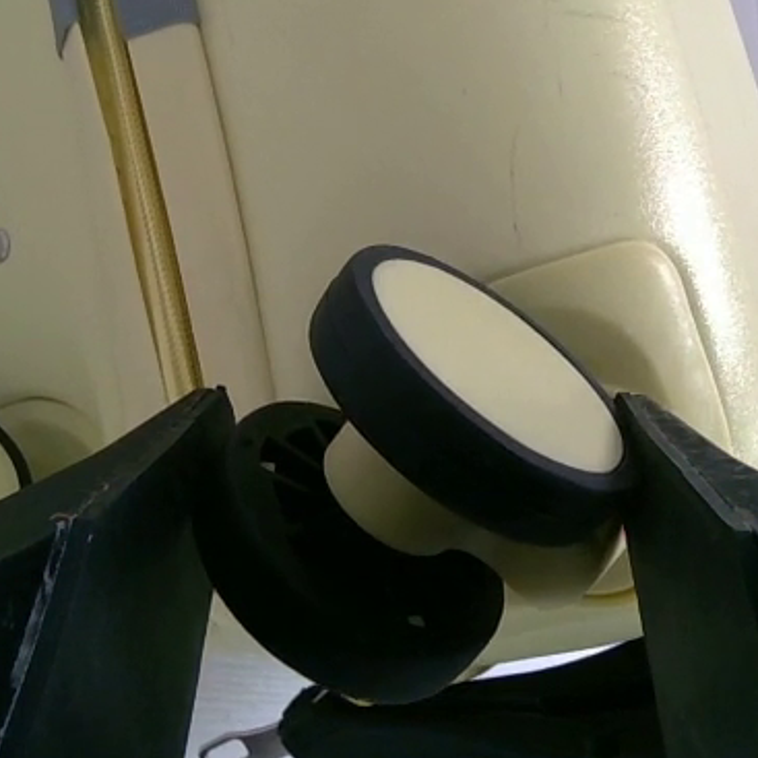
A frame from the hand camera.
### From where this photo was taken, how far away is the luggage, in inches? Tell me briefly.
7.7 inches or so.

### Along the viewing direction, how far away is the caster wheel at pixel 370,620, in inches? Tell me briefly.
4.6 inches from the camera.

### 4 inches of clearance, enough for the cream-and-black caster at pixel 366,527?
yep

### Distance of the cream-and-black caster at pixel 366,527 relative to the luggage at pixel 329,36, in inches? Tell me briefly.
I get 4.9 inches.

